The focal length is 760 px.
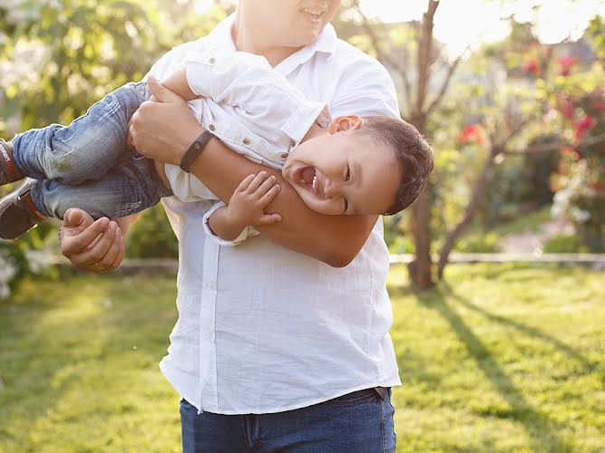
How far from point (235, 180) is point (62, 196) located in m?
0.44

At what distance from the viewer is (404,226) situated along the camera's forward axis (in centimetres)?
762

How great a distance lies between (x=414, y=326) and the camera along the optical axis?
4.90 meters

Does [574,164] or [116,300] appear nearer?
[116,300]

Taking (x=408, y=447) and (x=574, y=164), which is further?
(x=574, y=164)

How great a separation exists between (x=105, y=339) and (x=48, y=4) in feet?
7.49

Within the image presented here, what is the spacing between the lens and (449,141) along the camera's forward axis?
30.0 ft

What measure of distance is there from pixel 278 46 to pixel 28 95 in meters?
4.84

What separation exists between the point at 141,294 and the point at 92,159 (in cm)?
472

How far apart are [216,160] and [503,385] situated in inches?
113

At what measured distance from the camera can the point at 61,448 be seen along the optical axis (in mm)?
3414

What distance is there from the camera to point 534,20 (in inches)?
196

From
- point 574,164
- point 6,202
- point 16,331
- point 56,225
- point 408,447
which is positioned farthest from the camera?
point 574,164

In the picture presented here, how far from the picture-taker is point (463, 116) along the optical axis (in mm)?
9144

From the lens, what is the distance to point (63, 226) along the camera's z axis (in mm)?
1473

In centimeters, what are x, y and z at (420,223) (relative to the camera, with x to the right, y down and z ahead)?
(92, -2, 588)

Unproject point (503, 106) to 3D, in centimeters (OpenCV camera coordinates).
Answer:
(244, -145, 915)

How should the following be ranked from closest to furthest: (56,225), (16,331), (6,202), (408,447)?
(6,202)
(408,447)
(16,331)
(56,225)

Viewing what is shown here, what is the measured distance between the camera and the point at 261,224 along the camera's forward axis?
138cm

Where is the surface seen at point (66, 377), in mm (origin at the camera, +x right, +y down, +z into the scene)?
(-1340, 859, 4303)

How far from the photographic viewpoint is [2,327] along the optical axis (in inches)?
213

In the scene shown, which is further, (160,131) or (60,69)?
(60,69)

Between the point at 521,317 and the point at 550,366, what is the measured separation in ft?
2.94
